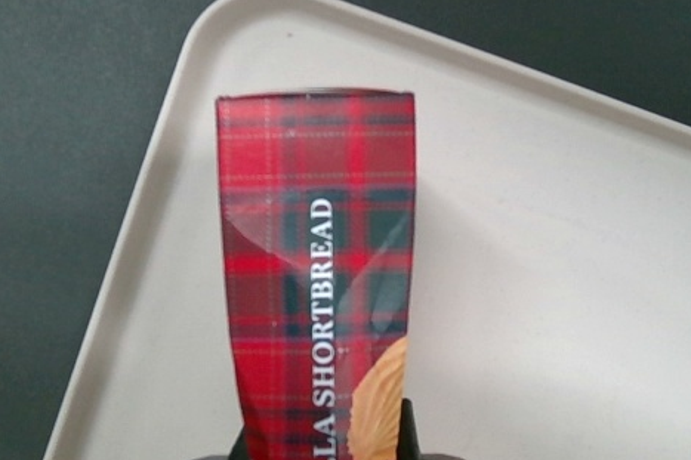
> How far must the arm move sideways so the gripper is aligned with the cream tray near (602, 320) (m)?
Estimate: 0.106 m to the right.
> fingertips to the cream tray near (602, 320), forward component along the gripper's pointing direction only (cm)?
6.8 cm.
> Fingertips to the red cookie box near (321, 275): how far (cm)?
Around 7.2 cm, I'd say.
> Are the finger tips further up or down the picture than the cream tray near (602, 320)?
The finger tips are further down in the picture.
